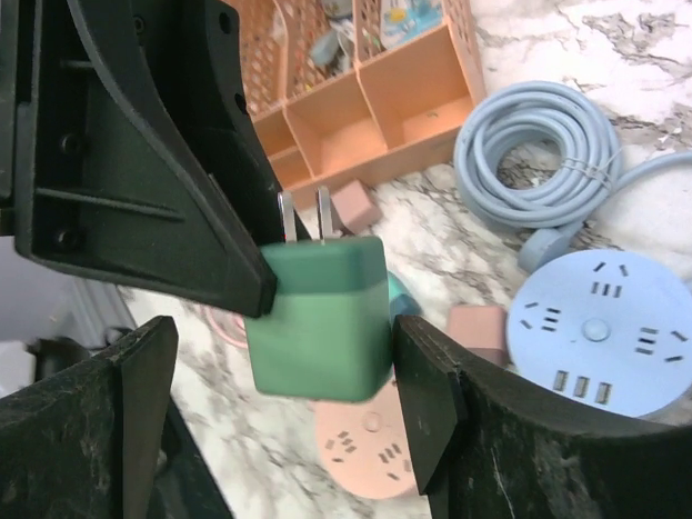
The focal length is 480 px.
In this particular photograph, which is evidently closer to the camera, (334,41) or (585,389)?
(585,389)

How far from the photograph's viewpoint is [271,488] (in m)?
0.43

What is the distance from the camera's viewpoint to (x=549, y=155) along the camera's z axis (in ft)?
1.30

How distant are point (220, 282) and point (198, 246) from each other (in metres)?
0.01

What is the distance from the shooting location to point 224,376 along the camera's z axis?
19.79 inches

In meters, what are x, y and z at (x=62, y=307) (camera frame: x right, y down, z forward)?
(-0.453, 0.076, 0.731)

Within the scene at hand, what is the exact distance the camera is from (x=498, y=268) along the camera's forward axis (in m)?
0.39

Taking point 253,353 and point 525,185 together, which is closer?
point 253,353

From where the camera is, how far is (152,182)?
138 mm

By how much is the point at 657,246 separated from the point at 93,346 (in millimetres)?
659

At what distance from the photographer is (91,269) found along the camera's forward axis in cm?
14.1

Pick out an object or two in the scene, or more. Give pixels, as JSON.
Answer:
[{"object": "grey-blue cable coil", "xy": [532, 150]}]

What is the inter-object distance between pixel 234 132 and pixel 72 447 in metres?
0.12

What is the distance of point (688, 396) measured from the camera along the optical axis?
0.985 ft

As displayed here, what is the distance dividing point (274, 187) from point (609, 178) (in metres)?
0.27

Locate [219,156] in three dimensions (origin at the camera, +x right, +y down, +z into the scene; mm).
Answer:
(-45, -36, 167)

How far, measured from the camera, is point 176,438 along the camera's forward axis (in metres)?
0.51

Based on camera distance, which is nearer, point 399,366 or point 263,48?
point 399,366
